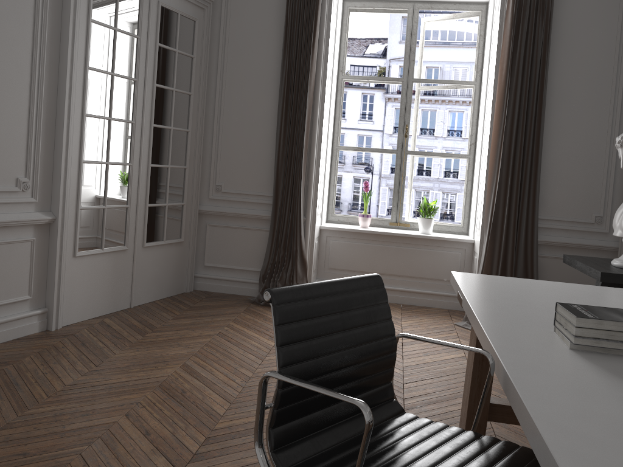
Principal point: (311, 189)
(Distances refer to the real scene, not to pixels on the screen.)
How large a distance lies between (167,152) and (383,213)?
4497 mm

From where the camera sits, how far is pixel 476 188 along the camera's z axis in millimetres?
5188

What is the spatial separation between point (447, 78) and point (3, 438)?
24.1 feet

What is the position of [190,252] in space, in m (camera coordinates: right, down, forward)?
(-1.13, 0.59, 5.03)

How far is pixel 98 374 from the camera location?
3.03 meters

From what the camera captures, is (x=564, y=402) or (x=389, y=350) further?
(x=389, y=350)

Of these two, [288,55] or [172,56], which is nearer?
[172,56]

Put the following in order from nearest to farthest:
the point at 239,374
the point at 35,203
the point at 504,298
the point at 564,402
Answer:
1. the point at 564,402
2. the point at 504,298
3. the point at 239,374
4. the point at 35,203

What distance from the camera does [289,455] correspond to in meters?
1.34

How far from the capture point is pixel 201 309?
14.8ft

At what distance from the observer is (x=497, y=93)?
15.1ft

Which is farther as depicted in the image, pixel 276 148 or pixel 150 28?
pixel 276 148

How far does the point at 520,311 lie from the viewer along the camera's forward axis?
2.09 metres

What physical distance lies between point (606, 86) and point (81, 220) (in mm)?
4361

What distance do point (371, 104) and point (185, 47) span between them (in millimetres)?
4161

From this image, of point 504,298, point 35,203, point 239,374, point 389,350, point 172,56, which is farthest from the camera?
point 172,56

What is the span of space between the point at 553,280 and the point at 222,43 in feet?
12.1

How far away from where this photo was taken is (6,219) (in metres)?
3.35

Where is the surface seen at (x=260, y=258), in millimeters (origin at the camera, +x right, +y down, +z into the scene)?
(-486, 651, 5083)

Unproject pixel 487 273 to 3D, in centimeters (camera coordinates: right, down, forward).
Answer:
(152, 73, 465)

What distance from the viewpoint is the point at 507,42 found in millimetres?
4592

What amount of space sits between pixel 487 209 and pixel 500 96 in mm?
972

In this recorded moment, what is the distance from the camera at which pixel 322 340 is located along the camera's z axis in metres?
1.46
